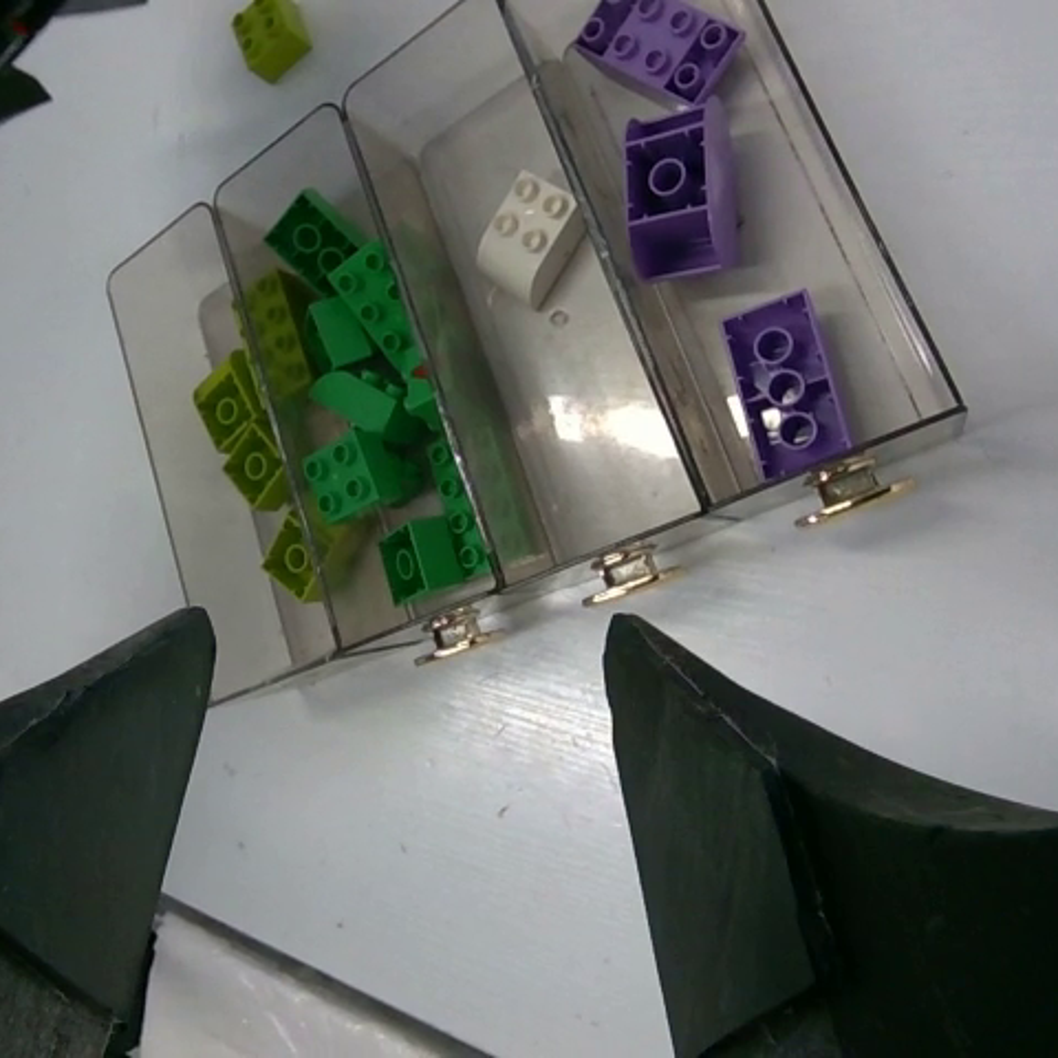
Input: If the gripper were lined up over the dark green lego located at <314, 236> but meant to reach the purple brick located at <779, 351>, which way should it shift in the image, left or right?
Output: right
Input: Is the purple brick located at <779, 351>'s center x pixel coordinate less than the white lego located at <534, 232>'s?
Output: no
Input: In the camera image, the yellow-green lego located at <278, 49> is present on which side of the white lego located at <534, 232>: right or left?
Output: left
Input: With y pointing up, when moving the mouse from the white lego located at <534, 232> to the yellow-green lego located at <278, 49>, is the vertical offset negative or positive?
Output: positive
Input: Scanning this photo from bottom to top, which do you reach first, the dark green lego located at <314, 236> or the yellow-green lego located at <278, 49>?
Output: the dark green lego
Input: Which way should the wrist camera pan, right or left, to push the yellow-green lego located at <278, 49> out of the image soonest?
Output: right
